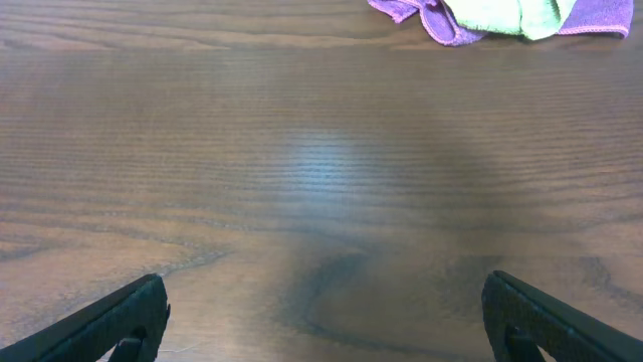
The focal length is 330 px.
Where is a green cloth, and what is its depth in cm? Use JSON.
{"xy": [529, 18], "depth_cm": 26.7}
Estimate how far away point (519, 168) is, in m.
0.216
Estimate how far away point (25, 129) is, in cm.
23.9
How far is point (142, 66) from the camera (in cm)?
27.0
